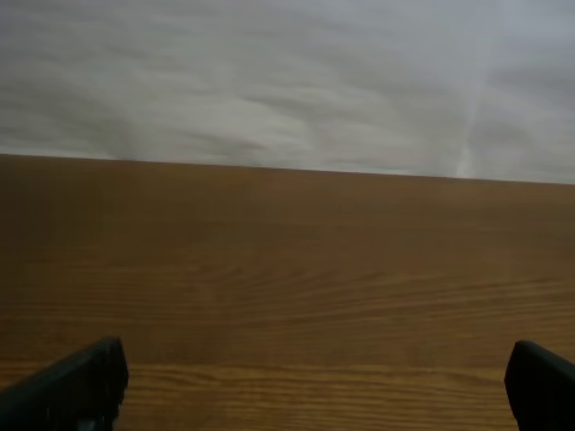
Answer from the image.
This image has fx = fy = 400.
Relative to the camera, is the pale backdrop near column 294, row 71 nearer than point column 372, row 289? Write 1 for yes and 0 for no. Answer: 0
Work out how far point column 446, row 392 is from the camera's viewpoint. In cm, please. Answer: Around 29.0 centimeters.
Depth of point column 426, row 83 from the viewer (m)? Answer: The depth is 0.577 meters.
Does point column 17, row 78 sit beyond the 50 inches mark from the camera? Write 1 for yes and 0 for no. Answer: 0
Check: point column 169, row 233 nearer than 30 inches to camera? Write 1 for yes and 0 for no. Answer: 1
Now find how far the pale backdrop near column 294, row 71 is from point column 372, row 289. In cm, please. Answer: Straight line: 34.7 centimeters.
